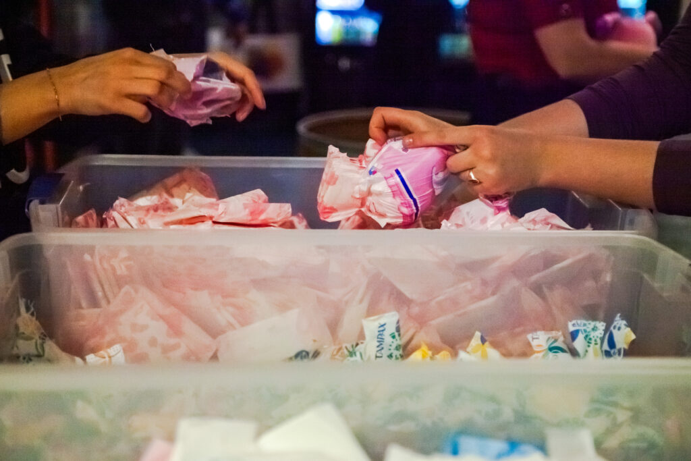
Please tell me the depth of the gold chain bracelet as seen from the camera. (Unit: millimetres) Just the number. 864
Compute the real length of the plastic storage bin at (275, 184). (Unit: millimetres) Just the number. 664
The yellow and white wrapper at (479, 349) — how wide is it in reality in millimetres? Just the number. 33
